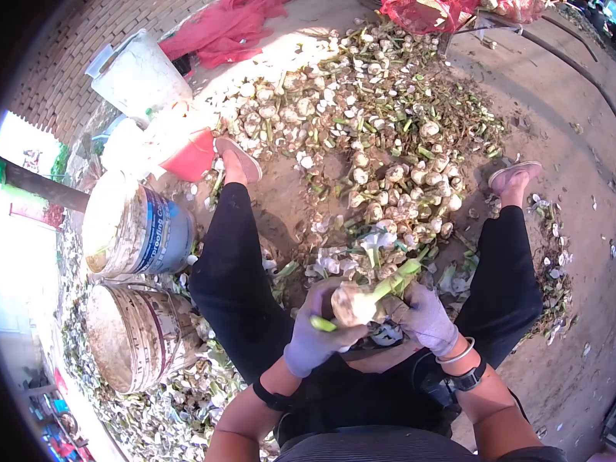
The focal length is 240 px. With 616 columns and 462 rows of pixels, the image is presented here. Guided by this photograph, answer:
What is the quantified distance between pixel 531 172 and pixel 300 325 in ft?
2.973

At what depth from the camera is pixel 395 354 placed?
52.3 cm

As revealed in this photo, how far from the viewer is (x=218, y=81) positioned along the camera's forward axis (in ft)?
3.211

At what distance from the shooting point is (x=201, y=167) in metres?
0.819

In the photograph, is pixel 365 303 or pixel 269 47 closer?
pixel 365 303

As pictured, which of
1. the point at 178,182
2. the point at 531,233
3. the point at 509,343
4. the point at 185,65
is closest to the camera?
the point at 509,343

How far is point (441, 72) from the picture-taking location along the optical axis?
77.9 cm

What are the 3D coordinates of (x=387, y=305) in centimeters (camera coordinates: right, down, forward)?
(10.8, 10.3, 30.3)

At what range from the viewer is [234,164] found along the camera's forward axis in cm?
74.0

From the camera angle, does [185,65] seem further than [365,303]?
Yes

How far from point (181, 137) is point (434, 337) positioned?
86.6 cm

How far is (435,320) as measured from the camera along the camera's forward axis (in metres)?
0.263

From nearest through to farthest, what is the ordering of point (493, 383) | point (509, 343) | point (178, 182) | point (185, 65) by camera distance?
point (493, 383)
point (509, 343)
point (178, 182)
point (185, 65)

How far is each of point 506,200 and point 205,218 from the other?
1.051m

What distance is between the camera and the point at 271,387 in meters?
0.304

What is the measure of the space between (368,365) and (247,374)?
0.292 metres

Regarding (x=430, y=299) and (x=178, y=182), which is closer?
(x=430, y=299)

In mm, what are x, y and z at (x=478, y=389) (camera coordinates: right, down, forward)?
(249, 246, 233)

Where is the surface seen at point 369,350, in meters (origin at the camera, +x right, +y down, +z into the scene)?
(0.172, 0.353, 0.623)

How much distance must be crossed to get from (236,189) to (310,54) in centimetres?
74.0

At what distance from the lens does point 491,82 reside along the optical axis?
743 mm

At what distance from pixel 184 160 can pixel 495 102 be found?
51.33 inches

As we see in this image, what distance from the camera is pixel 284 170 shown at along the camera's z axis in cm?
79.9
